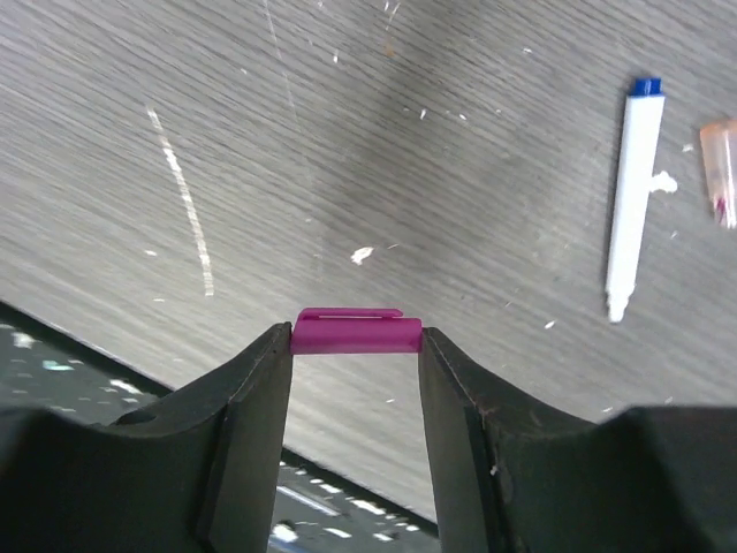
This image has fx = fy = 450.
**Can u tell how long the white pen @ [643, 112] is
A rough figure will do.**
Looks like 8 cm.

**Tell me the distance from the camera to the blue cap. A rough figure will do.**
13 cm from the camera.

